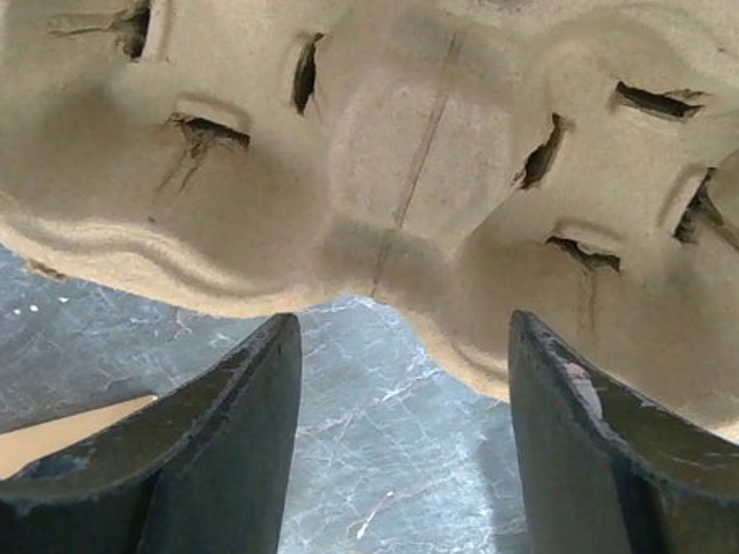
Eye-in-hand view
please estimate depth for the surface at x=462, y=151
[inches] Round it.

6 in

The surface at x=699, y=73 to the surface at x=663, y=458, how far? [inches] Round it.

4 in

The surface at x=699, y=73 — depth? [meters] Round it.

0.14 m

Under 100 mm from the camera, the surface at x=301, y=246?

no

